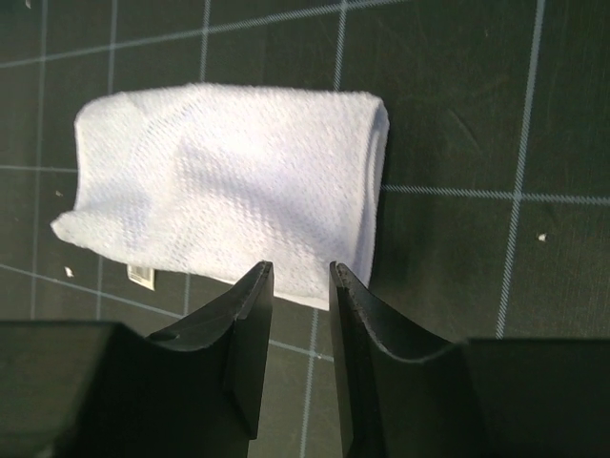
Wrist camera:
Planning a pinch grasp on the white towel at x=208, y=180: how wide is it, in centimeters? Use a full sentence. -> The span of the white towel at x=208, y=180 from edge to edge is 12.0 centimeters.
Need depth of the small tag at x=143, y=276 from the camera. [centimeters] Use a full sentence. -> The depth of the small tag at x=143, y=276 is 30.6 centimeters.
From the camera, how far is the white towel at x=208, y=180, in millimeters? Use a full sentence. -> From where the picture was taken, the white towel at x=208, y=180 is about 235 millimeters away.
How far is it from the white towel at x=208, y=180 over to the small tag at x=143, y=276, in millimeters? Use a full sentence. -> Taking depth into account, the white towel at x=208, y=180 and the small tag at x=143, y=276 are 123 millimeters apart.
